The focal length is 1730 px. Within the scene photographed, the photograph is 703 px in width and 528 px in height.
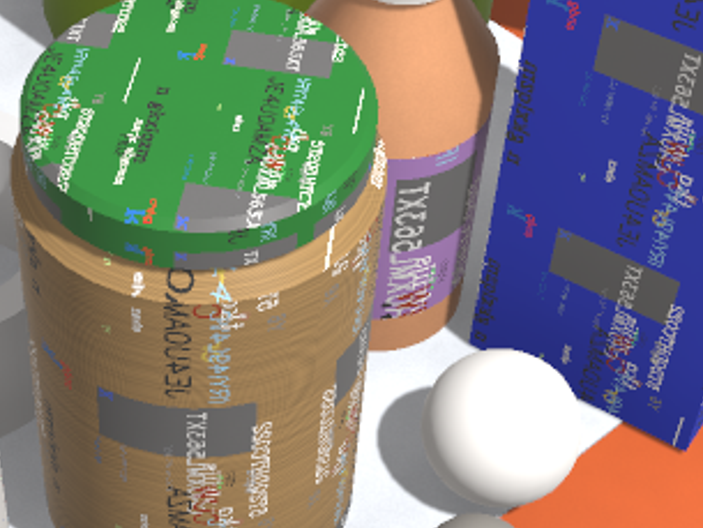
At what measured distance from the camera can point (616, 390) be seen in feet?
1.645

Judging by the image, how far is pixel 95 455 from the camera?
1.347 feet

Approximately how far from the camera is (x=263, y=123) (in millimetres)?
370

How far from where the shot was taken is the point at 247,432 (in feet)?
1.301

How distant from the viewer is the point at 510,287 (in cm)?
49.8

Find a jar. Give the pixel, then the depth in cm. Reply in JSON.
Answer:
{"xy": [199, 289], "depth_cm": 36.0}

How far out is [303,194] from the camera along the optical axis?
0.356 m

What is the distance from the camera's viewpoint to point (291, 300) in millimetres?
369
